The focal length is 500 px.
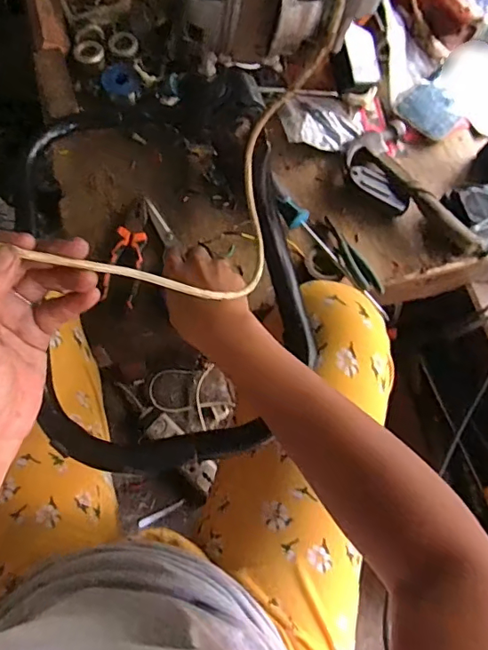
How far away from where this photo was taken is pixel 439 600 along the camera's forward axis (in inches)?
13.04

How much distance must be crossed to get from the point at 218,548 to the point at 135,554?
9.8 centimetres

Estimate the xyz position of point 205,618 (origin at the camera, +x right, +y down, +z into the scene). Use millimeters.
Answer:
(-33, 222, 406)

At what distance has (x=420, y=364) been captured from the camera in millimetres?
869

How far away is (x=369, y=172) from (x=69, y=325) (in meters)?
0.416

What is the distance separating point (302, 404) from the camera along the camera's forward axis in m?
0.408

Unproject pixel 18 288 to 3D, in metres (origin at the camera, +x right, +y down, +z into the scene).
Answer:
(-0.137, -0.023, 0.284)

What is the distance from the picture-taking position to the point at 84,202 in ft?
1.981

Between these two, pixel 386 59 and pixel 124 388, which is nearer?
pixel 386 59

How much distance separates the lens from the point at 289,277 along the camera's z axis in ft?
1.676

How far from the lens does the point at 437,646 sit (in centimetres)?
32.5

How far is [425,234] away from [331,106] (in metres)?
0.217

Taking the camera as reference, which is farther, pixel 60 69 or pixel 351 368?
pixel 60 69

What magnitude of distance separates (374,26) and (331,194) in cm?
27.4

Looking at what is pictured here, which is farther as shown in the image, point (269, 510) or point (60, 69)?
point (60, 69)

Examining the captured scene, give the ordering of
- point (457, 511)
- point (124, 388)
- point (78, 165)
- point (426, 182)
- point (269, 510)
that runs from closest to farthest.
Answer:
1. point (457, 511)
2. point (269, 510)
3. point (78, 165)
4. point (426, 182)
5. point (124, 388)

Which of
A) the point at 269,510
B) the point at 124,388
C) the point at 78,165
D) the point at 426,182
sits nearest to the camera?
the point at 269,510

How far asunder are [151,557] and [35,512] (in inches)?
4.68

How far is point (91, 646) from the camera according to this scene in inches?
11.30

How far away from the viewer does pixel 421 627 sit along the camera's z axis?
33.3cm

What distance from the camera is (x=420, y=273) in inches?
25.15

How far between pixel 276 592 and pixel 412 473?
206mm

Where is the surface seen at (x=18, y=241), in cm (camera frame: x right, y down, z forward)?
(-12.0, -4.5, 24.6)
